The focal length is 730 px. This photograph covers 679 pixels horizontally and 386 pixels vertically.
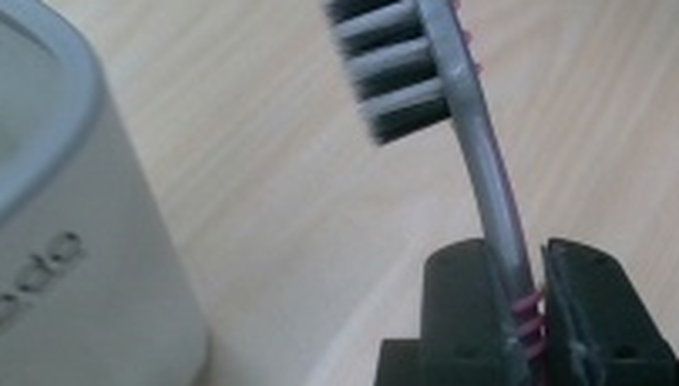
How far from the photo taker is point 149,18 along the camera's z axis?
0.30 meters

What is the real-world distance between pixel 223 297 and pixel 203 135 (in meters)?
0.07

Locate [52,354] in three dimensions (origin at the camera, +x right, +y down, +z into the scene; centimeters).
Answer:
(-5.5, 3.2, 14.9)

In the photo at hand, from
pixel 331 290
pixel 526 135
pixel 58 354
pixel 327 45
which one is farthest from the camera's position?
pixel 327 45

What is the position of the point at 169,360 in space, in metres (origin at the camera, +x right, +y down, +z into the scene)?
(-0.044, 0.045, 0.199)

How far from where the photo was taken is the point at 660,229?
0.803 feet

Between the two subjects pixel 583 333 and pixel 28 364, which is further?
pixel 28 364

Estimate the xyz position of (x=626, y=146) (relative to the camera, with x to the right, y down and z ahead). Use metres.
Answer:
(0.109, -0.018, 0.266)

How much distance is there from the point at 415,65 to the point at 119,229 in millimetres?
79

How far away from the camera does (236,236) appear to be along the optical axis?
0.807 ft

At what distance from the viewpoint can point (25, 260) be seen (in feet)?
0.42

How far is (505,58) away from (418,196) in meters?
0.08

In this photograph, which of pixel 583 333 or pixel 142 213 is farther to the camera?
pixel 142 213

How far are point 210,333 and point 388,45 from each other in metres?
0.15

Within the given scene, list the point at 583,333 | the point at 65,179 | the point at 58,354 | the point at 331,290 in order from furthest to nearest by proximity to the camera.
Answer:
the point at 331,290 > the point at 58,354 > the point at 65,179 > the point at 583,333

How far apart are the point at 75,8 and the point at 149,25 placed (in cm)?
3.0

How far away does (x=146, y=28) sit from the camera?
0.985ft

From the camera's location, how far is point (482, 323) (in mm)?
80

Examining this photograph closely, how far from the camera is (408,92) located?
94mm

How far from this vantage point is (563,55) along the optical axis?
11.48 inches

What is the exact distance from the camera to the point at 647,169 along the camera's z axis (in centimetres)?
25.9

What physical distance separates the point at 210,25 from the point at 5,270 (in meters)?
0.19

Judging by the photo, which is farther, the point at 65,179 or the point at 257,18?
the point at 257,18
